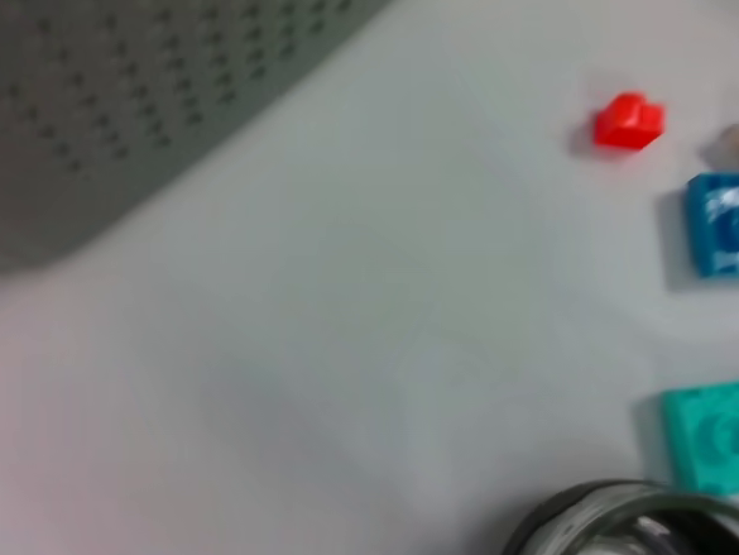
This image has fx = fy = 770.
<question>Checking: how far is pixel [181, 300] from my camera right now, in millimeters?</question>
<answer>225 millimeters</answer>
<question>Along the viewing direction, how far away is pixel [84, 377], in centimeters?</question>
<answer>21.9 centimeters</answer>
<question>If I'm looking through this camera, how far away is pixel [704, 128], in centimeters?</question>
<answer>25.3 centimeters</answer>
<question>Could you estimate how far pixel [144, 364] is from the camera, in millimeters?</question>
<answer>221 millimeters</answer>
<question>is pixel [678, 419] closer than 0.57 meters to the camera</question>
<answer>yes</answer>
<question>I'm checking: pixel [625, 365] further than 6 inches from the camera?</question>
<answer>yes</answer>
